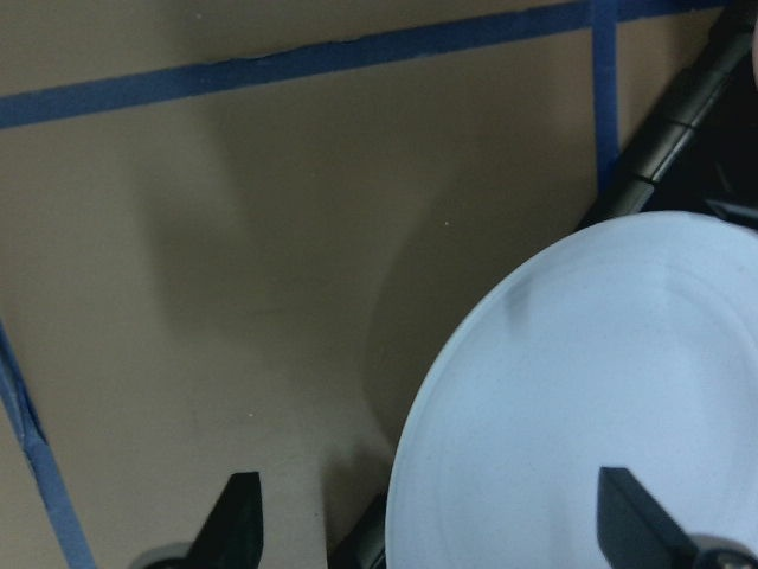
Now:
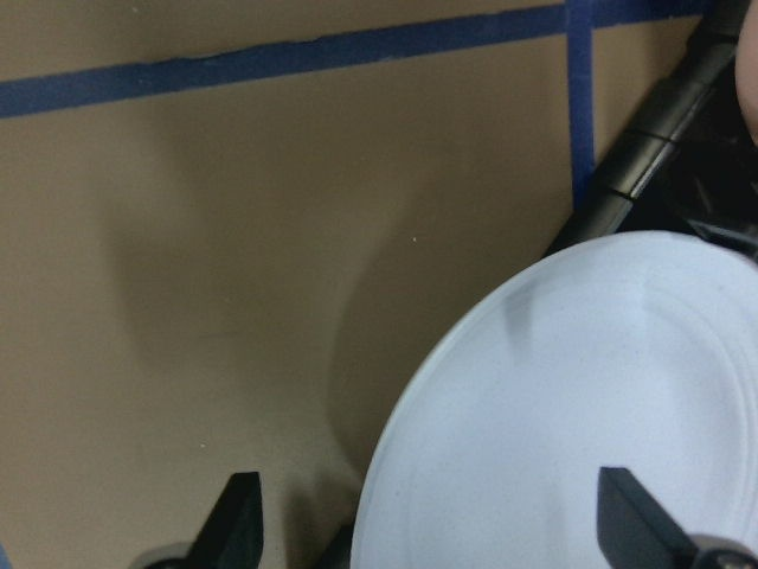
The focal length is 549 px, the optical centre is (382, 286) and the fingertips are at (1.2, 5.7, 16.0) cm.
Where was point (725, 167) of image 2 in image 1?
[745, 151]
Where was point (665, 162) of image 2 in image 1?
[685, 147]
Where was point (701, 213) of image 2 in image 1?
[719, 193]
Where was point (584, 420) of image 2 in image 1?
[608, 395]
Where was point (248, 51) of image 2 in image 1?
[297, 51]
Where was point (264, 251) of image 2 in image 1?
[307, 235]
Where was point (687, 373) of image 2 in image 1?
[709, 353]
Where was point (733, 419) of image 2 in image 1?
[755, 401]
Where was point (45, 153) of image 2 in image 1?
[119, 146]
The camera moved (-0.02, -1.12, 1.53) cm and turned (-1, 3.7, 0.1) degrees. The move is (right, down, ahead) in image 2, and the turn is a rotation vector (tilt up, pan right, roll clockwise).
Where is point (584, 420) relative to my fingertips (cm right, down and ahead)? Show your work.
Match in image 1: (608, 395)
Lens distortion: small
Corrected for the turn = (608, 395) rotated by (1, -3.7, -0.1) degrees = (567, 382)
Parallax in y = 382 - 420 = -38 px
Pixels from centre = 382 - 286 = 96 px
Depth = (focal length * move down - pixels from centre * move ahead) / parallax = (549 * (-1.12) - 96 * 1.53) / (-38) = (-614.88 - 146.88) / (-38) = -761.76 / (-38) = 20.0 cm
Right of the camera = (x - centre x) * depth / focal length = (584 - 382) * 20.0 / 549 = 7.4 cm
Down from the camera = (y - centre y) * depth / focal length = (420 - 286) * 20.0 / 549 = 4.9 cm
Offset = (right, down, depth) - fingertips = (7.4, 4.9, 20.0) - (1.2, 5.7, 16.0) = (6.2, -0.8, 4.0) cm
Would closing now pinch that exact spot? no
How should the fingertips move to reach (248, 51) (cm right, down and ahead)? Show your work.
Match in image 1: (297, 51)
Lens distortion: small
Corrected for the turn = (297, 51) rotated by (1, -3.7, -0.1) degrees = (259, 37)
Parallax in y = 37 - 51 = -14 px
Pixels from centre = 37 - 286 = -249 px
Depth = (focal length * move down - pixels from centre * move ahead) / parallax = (549 * (-1.12) - (-249) * 1.53) / (-14) = (-614.88 - (-380.97)) / (-14) = -233.91 / (-14) = 16.7 cm
Right of the camera = (x - centre x) * depth / focal length = (248 - 382) * 16.7 / 549 = -4.1 cm
Down from the camera = (y - centre y) * depth / focal length = (51 - 286) * 16.7 / 549 = -7.1 cm
Offset = (right, down, depth) - fingertips = (-4.1, -7.1, 16.7) - (1.2, 5.7, 16.0) = (-5.3, -12.8, 0.7) cm
Would closing now pinch that exact spot? no
